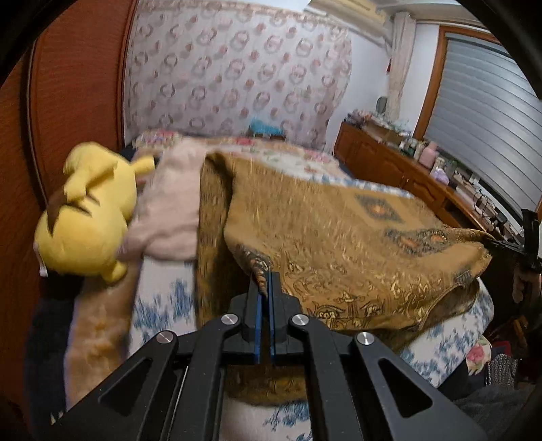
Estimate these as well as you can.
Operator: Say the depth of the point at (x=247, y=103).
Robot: 1.72 m
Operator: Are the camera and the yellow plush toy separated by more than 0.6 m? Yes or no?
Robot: no
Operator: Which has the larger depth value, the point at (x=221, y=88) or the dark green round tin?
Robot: not in frame
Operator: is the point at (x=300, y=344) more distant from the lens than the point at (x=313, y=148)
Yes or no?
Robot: no
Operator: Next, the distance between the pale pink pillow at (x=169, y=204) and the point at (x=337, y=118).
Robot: 2.28 m
